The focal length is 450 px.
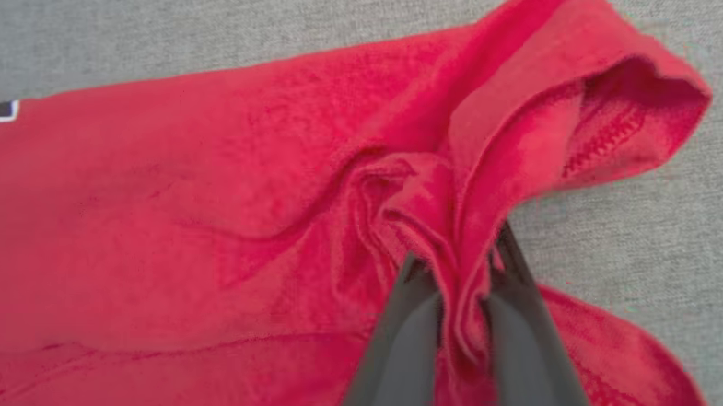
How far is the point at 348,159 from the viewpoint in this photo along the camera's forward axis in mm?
128

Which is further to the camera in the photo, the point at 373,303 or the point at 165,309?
the point at 165,309

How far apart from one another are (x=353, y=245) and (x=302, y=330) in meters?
0.029

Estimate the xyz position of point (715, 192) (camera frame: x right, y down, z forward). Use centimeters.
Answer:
(10.4, -0.2, 11.7)

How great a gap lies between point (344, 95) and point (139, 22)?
87mm

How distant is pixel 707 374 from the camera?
11.4 cm

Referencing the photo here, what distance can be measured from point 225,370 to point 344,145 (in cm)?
7.4

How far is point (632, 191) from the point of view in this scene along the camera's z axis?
0.402 feet

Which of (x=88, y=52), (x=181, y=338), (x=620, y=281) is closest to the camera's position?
(x=620, y=281)

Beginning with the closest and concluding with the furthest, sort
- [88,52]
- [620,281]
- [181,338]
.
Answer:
[620,281]
[181,338]
[88,52]

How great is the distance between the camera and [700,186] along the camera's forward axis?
11.8cm

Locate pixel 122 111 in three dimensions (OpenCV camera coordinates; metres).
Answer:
(-0.075, -0.030, 0.157)

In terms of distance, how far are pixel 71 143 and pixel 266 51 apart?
0.067m

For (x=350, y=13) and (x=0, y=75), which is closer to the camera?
(x=350, y=13)

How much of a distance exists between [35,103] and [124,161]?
0.048m

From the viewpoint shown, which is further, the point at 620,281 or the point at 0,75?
the point at 0,75

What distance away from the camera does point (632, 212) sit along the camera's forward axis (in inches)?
4.81

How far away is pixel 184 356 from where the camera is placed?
14.6cm

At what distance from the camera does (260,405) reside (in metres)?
0.138

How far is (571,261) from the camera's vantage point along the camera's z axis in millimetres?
126

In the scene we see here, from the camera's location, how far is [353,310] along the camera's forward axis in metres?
0.127

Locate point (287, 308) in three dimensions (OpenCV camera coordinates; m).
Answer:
(-0.020, 0.029, 0.134)

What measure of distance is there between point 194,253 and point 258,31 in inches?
3.00
